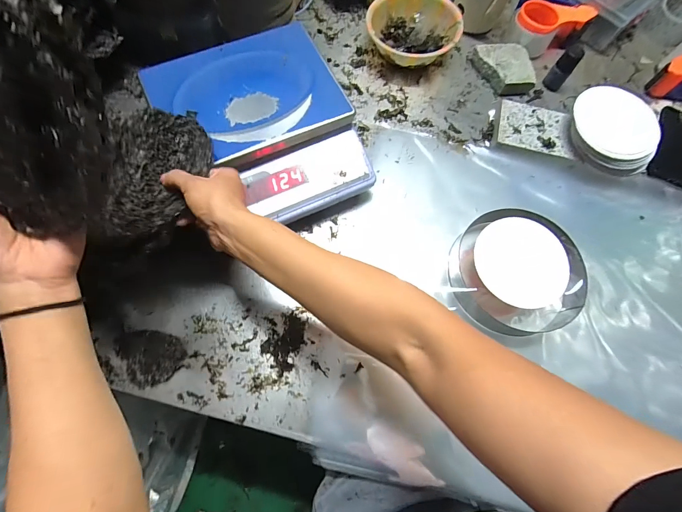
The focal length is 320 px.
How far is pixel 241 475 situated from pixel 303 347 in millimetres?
740

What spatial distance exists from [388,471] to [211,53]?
703 millimetres

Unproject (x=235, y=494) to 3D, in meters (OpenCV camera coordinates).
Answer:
(-0.309, 0.697, 0.944)

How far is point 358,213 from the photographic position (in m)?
0.559

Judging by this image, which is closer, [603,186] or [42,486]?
[42,486]

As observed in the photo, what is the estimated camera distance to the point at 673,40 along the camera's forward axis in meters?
0.748

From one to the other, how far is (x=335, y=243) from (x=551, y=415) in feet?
1.270

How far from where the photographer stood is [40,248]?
28.2cm

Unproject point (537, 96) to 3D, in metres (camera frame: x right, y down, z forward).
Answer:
(0.398, -0.322, 0.654)

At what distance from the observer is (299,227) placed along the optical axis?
542 millimetres

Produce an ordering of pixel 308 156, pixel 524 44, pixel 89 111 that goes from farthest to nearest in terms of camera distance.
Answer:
1. pixel 524 44
2. pixel 308 156
3. pixel 89 111

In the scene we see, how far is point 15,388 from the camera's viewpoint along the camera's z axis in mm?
267

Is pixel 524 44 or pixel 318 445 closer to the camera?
pixel 318 445

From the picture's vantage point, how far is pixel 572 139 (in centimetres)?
59.1

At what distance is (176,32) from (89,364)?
62.3 centimetres

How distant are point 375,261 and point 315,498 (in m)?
0.369

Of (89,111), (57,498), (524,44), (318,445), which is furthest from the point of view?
(524,44)

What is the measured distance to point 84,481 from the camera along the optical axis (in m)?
0.261

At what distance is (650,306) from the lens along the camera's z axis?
0.603 m

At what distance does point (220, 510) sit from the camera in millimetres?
928

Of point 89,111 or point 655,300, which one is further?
point 655,300

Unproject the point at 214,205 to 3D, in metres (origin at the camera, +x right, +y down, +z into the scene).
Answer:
(-0.132, -0.053, 0.338)

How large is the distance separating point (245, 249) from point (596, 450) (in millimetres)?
310
